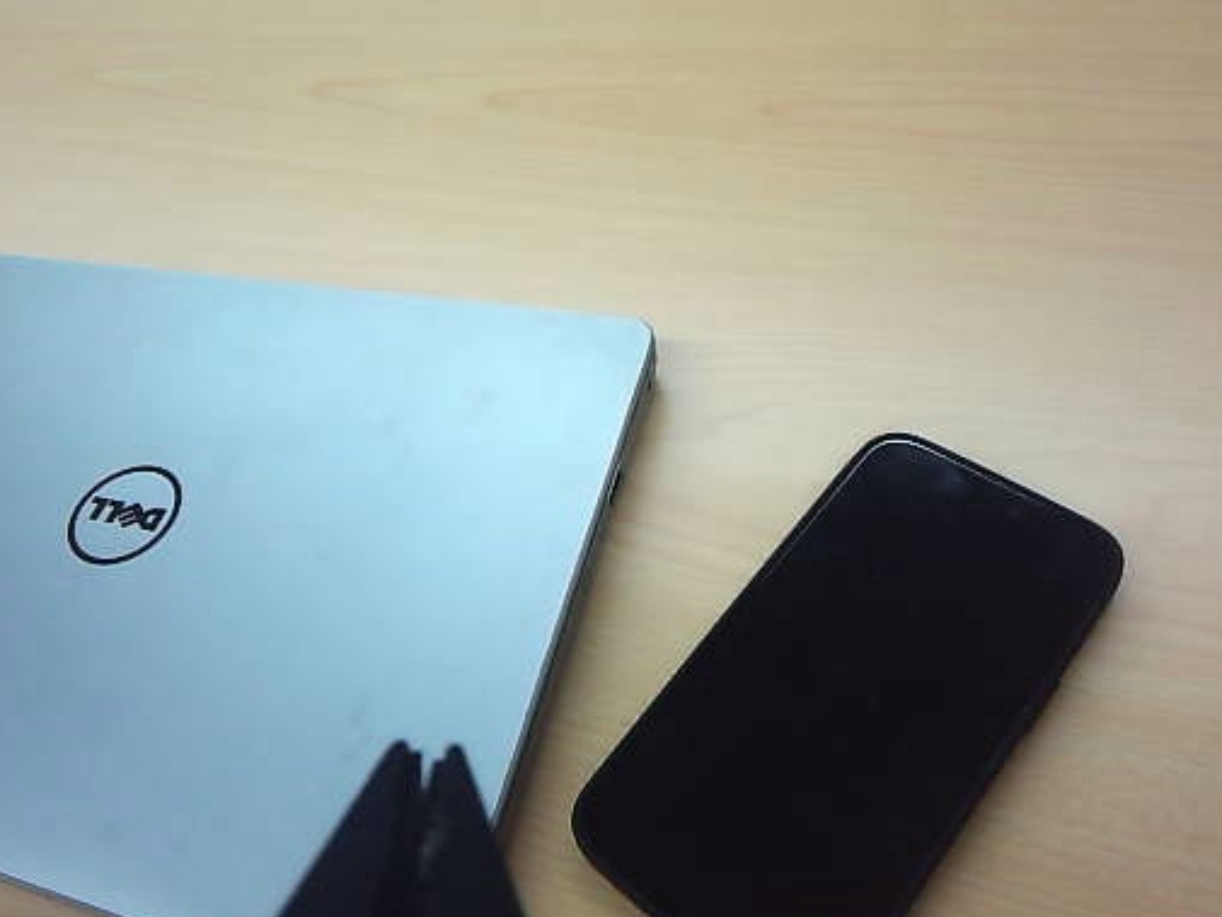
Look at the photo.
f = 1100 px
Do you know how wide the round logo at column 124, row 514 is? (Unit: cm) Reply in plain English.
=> The real width of the round logo at column 124, row 514 is roughly 4.1 cm.
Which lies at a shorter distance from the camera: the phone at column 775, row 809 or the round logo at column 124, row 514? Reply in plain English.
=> Looking at the phone at column 775, row 809 and the round logo at column 124, row 514, what sits nearer the lens is the phone.
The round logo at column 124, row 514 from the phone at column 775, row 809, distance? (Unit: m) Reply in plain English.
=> Straight-line distance, the round logo at column 124, row 514 to the phone at column 775, row 809: 0.233 m.
